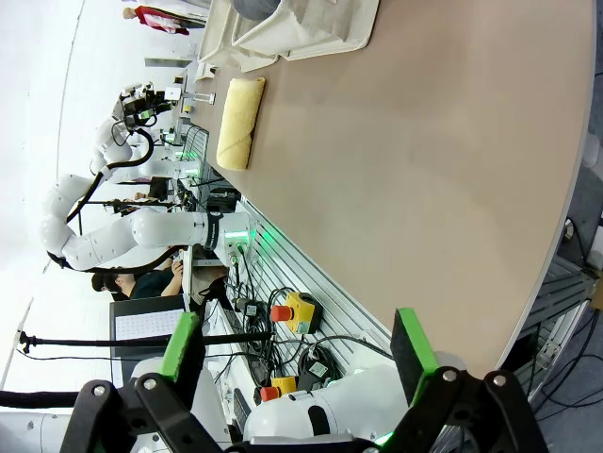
To fit around the yellow towel, the fingers should spread 7.4 cm.
